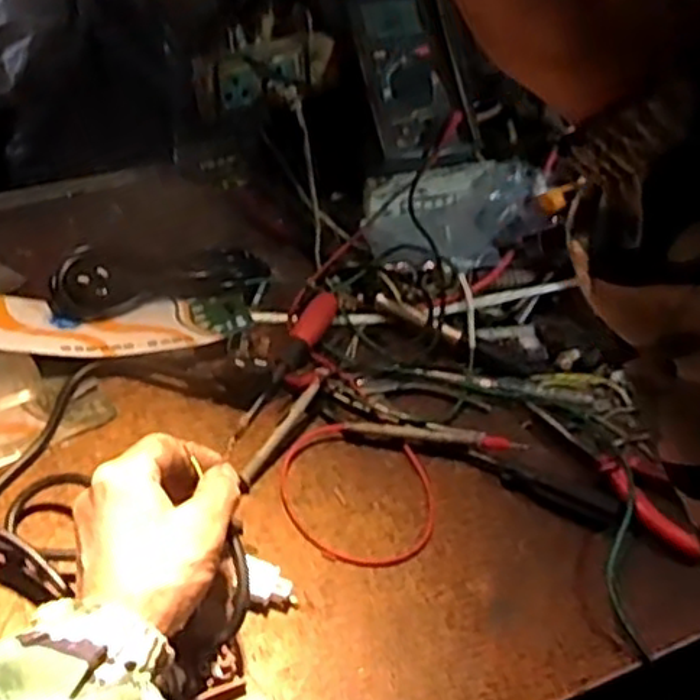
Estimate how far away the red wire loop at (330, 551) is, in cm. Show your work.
Endpoints: (279, 498), (434, 499)
Actual size ≈ 10.3 cm
Size in pixels = √((434 - 279)² + (499 - 498)²) = 155 px
Focal length ≈ 840 px
Depth = focal length × actual size / size in pixels = 840 × 10.3 / 155 = 55.8 cm
